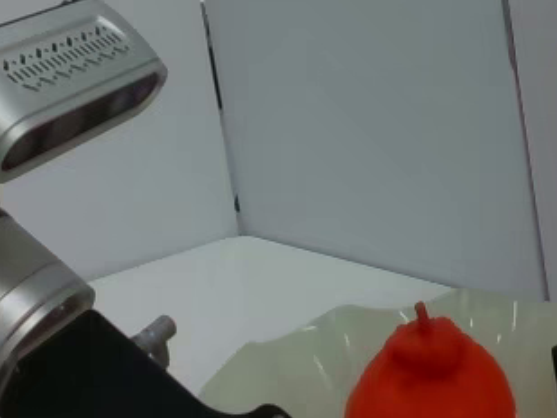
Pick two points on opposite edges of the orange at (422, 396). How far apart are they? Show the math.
Real size ≈ 7.9 cm
Endpoints: (350, 396), (512, 396)
Size in pixels = 512 - 350 = 162 px
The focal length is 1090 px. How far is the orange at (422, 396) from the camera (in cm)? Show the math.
Distance from the camera = focal length × real size / size in pixels = 1090 × 7.9 / 162 = 53.2 cm
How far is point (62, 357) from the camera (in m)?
0.41
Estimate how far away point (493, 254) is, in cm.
76.3
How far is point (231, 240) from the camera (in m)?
1.03
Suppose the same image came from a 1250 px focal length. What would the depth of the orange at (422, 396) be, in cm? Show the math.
Distance from the camera = focal length × real size / size in pixels = 1250 × 7.9 / 162 = 61.0 cm
